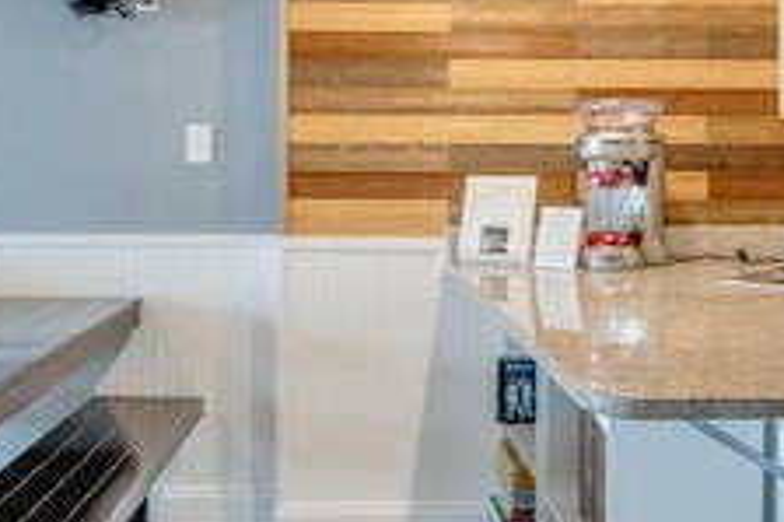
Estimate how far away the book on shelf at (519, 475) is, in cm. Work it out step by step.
Opposite edges: (510, 433), (524, 506)
Actual size ≈ 18.5 cm
Size in the image = √((524 − 510)² + (506 − 433)²) = 74 px
Focal length ≈ 1090 px
Depth = focal length × actual size ÷ size in the image = 1090 × 18.5 ÷ 74 = 272.5 cm
